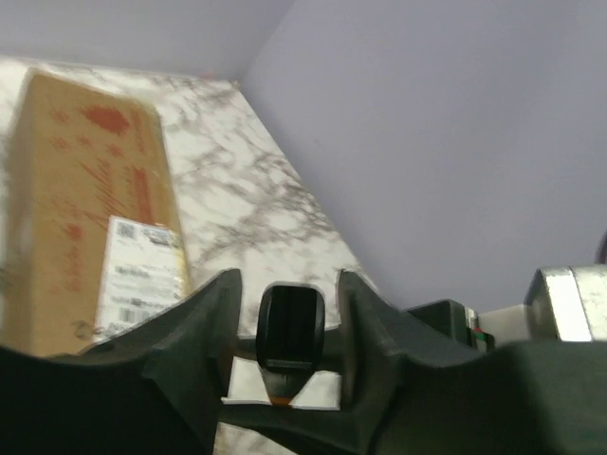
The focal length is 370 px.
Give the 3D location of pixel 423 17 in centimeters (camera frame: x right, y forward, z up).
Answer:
(21.3, 67.2, 39.2)

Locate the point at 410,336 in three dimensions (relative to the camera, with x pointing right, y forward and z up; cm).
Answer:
(2.3, 8.1, -2.3)

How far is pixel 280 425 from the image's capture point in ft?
0.563

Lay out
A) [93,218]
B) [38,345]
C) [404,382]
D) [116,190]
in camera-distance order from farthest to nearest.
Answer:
[116,190] > [93,218] > [38,345] > [404,382]

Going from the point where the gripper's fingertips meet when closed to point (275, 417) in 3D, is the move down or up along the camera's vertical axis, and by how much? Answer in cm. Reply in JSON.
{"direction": "down", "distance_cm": 6.8}

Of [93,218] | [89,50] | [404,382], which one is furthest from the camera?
[89,50]

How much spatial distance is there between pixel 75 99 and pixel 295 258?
425mm

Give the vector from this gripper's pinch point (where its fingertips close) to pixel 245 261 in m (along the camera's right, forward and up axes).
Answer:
(-0.095, 0.469, -0.029)

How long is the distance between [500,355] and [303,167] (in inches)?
33.99

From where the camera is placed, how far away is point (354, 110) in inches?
31.01

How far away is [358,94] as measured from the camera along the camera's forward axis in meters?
0.775

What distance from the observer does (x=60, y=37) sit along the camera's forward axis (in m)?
0.567

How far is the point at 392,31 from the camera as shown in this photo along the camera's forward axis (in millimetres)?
708

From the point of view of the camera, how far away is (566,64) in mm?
573

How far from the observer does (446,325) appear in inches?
6.52

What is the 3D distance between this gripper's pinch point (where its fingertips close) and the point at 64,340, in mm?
230

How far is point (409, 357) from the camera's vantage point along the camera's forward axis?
6.2 centimetres

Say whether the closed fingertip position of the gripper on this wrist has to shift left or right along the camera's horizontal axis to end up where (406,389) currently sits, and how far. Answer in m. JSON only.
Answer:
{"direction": "right", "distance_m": 0.022}

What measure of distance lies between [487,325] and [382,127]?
2.094 feet

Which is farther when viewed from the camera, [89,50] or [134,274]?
[89,50]

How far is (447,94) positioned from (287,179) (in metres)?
0.363

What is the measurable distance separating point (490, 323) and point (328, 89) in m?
0.720

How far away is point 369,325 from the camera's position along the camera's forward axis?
0.089 m

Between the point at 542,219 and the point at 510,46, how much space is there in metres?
0.297

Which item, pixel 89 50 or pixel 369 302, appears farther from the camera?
pixel 89 50

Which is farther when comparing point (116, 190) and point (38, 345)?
point (116, 190)

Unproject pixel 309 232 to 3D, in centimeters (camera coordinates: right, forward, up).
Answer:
(0.6, 77.5, -0.1)
